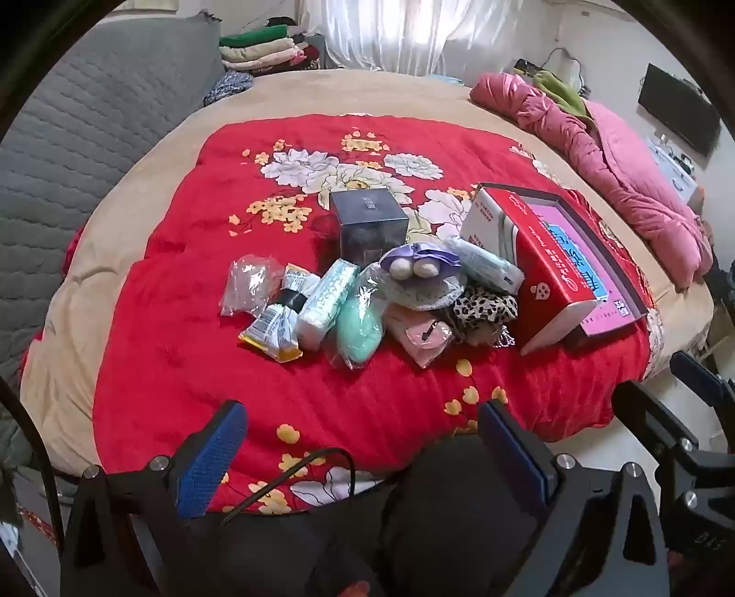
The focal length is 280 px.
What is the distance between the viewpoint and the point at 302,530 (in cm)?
19.6

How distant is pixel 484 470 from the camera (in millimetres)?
202

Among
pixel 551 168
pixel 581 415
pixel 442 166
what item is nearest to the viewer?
pixel 581 415

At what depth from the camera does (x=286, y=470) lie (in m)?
0.213

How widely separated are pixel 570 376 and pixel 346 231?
11.40 inches

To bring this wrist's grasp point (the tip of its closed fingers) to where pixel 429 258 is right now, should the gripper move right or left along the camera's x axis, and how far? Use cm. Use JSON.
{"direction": "right", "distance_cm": 5.2}

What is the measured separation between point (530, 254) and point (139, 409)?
1.379 feet

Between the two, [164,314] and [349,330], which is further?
[164,314]

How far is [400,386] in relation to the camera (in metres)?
0.245

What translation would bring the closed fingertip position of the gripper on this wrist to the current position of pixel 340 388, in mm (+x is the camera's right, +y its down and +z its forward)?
(-21, 24, 112)

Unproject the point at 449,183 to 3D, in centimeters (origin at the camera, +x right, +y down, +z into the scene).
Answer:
(14.8, -24.0, 43.6)

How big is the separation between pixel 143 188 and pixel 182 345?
573mm

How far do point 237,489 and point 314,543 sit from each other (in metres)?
0.084

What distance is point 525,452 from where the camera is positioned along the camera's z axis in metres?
0.072

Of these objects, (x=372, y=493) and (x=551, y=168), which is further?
(x=551, y=168)

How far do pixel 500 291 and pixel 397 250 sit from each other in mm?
101

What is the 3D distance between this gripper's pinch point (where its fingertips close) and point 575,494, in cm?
10.0

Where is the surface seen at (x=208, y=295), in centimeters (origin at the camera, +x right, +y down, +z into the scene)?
(-18.3, -3.0, 29.3)

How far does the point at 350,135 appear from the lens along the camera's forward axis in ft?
1.782

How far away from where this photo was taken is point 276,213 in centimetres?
38.2

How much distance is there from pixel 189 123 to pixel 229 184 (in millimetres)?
815

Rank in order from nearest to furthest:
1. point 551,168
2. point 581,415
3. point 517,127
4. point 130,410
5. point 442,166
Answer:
point 130,410, point 581,415, point 442,166, point 551,168, point 517,127

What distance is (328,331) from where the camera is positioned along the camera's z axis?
0.833 ft

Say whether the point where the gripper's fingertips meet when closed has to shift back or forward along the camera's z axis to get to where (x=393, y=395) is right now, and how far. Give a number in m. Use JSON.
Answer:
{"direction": "forward", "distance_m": 0.111}

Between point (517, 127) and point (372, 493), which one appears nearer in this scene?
point (372, 493)

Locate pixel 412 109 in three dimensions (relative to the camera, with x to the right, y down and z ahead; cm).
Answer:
(15.5, -68.9, 72.3)

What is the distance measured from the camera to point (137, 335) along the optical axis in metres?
0.253
